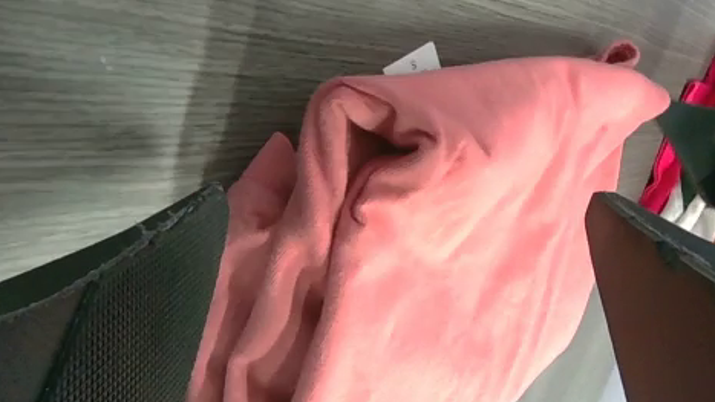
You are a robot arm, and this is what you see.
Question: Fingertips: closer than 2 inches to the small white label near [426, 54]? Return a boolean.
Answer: False

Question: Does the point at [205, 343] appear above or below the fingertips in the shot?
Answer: In the shot, the point at [205, 343] is below the fingertips.

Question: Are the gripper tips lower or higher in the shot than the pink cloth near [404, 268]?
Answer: The gripper tips are higher in the shot.

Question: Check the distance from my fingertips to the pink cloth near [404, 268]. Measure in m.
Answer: 0.052 meters, roughly.

